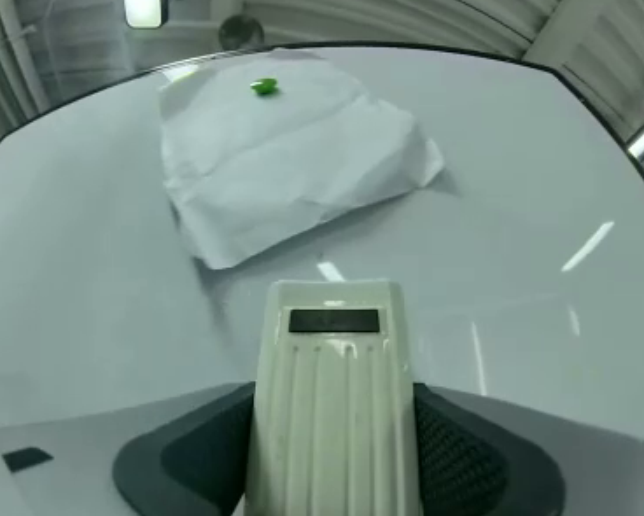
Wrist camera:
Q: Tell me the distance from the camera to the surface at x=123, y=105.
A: 29.9cm
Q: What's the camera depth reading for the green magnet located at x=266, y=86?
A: 25.5cm
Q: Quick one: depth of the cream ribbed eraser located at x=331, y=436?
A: 7.3cm
